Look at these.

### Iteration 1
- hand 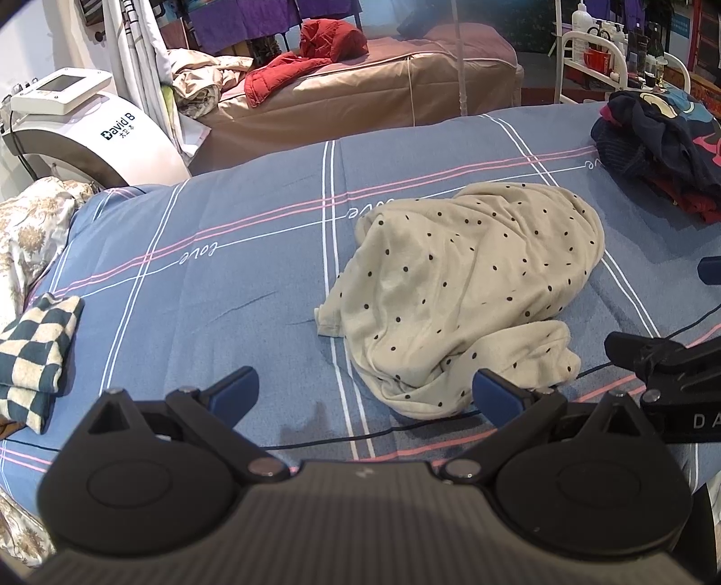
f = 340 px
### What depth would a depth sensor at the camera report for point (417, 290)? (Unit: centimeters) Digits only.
27.8

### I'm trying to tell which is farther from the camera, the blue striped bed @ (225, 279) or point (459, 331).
blue striped bed @ (225, 279)

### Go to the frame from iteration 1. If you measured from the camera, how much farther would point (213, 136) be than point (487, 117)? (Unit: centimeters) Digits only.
56.4


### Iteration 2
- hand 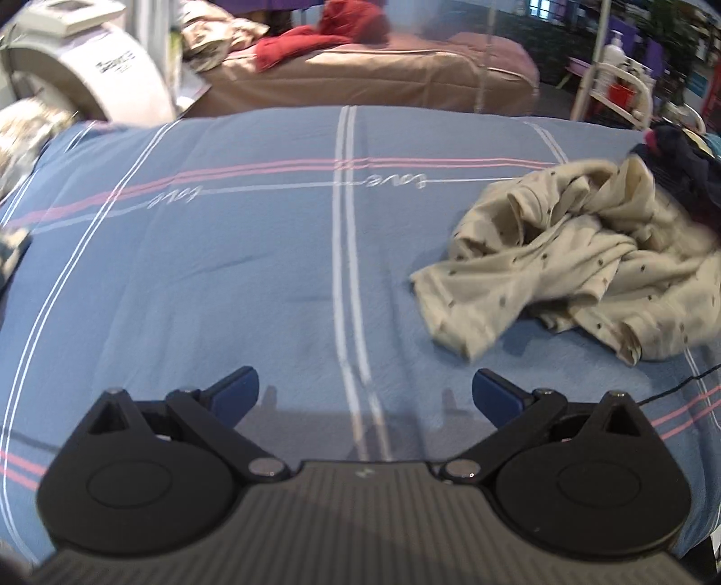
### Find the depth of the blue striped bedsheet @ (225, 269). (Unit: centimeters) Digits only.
25.9

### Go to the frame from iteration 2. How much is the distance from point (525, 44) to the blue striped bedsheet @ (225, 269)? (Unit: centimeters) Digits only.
368.5

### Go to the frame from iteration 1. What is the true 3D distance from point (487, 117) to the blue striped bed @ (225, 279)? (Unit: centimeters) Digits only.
52.6


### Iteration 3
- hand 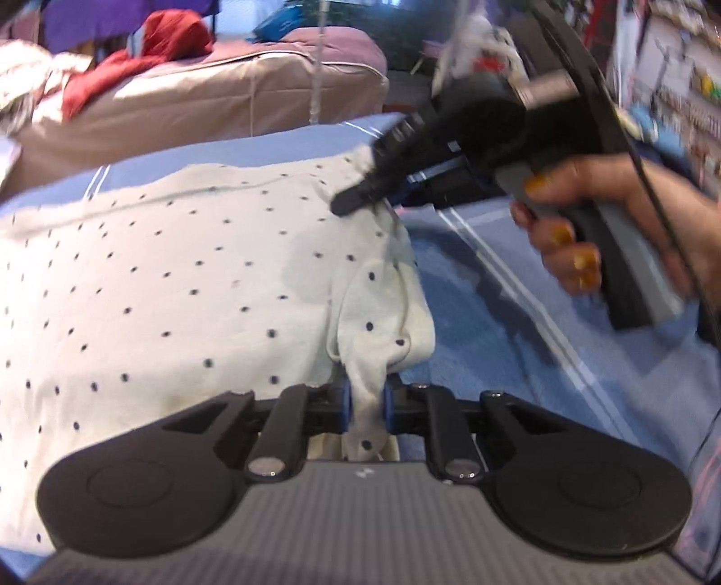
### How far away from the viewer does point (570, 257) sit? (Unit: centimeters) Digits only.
13.4

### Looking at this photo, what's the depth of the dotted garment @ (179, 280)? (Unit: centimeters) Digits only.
16.5

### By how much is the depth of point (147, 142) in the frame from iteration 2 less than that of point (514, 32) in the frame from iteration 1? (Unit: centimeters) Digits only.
196.0

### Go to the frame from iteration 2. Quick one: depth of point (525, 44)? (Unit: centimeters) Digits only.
237.9

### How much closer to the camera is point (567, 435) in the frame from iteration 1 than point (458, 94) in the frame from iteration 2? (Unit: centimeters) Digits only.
89.6

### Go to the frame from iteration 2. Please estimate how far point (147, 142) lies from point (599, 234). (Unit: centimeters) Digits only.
59.5

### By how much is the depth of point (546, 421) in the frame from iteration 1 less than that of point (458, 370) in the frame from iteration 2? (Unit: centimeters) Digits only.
12.3

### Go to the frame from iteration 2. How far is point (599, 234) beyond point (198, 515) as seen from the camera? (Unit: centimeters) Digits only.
15.0

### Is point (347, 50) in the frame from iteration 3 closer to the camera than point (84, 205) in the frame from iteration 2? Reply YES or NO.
NO

